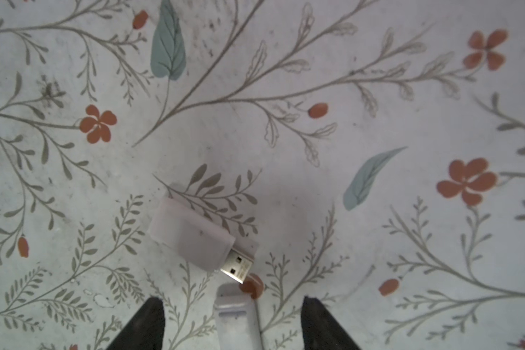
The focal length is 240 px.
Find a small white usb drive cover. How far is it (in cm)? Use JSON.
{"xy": [236, 318], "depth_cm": 10.8}
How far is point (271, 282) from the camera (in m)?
0.11
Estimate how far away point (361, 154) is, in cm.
9.9
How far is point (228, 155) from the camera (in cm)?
10.8
